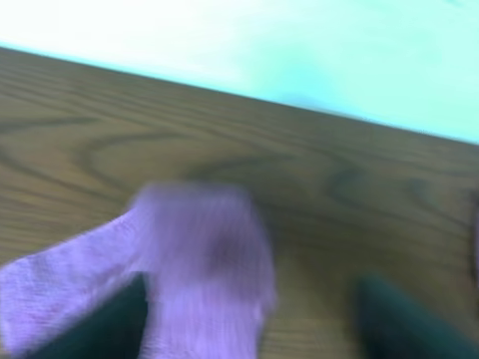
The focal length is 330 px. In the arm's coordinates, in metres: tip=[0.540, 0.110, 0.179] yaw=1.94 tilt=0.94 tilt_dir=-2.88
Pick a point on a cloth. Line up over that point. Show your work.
Cloth: pixel (187, 235)
Going straight down, the gripper lands at: (212, 332)
Error right in the picture ≈ -0.026 m
Error up in the picture ≈ 0.073 m
Picture right, in the arm's axes = (cos(yaw), sin(yaw)) = (cos(1.94), sin(1.94)) = (-0.361, 0.933)
Picture up, in the arm's axes = (-sin(yaw), cos(yaw)) = (-0.933, -0.361)
Move = error right · picture right + error up · picture up = -0.026 · (-0.361, 0.933) + 0.073 · (-0.933, -0.361) = (-0.059, -0.051) m
Goal = tip + move = (0.540, 0.110) + (-0.059, -0.051) = (0.481, 0.059) m
Length of the move = √((-0.059)² + (-0.051)²) = 0.078 m
Already lined up (within 0.02 m)? 0.078 ≥ 0.02, so no
